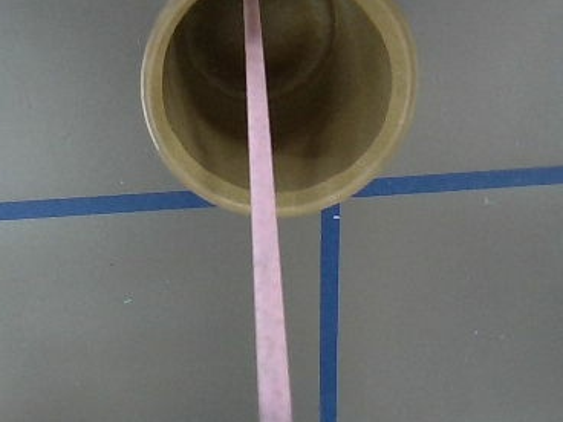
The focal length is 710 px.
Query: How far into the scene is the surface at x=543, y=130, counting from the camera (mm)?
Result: 359 millimetres
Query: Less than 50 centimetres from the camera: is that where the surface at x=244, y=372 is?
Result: yes
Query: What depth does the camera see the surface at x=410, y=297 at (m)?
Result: 0.395 metres
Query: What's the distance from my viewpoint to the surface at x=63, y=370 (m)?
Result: 0.398 metres
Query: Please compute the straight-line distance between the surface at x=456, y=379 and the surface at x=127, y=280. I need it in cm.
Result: 20.0 centimetres
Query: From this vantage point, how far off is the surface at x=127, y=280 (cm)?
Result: 37.6 centimetres
